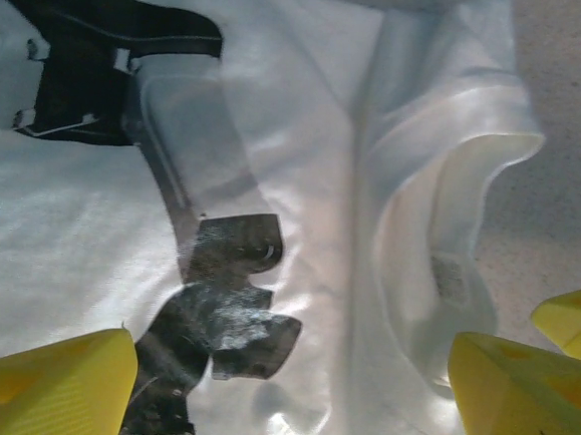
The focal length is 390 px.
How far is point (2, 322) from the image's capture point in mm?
121

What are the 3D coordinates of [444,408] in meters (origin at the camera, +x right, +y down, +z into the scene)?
(0.066, 0.082, 0.169)

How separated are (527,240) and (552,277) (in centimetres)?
5.4

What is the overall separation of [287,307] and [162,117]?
0.10m

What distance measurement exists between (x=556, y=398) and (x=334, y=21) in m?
0.17

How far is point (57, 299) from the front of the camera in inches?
5.11

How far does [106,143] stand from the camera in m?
0.13

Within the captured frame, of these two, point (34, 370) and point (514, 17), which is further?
point (514, 17)

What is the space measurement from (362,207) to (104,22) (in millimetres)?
127

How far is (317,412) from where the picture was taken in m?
0.21

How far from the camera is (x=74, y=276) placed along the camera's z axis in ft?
0.43

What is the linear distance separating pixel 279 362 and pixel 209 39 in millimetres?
150

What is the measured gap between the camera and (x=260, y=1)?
0.16m

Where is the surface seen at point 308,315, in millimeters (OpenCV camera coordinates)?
(9, 48, 192)

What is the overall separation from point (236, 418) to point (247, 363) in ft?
0.09

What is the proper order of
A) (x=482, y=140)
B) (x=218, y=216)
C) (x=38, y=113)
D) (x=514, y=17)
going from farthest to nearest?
(x=514, y=17) > (x=482, y=140) > (x=218, y=216) > (x=38, y=113)

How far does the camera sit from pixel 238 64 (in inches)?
5.86

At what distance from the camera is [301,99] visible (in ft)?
0.54

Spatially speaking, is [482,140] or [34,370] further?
[482,140]

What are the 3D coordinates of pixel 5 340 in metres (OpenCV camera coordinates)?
(-0.091, 0.039, 0.123)

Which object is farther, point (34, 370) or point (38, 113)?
point (38, 113)

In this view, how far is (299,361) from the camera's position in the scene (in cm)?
19.8

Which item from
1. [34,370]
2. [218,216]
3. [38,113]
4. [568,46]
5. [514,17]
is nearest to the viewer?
[34,370]
